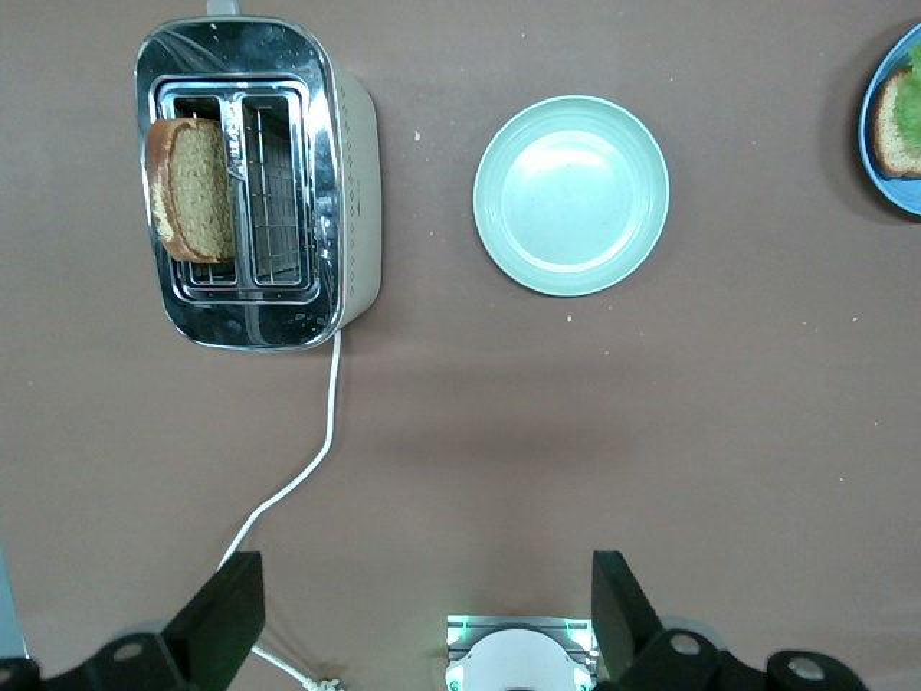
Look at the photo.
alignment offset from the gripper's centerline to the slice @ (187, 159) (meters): 0.19 left, 0.18 up
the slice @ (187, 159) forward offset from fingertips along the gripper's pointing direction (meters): 0.25
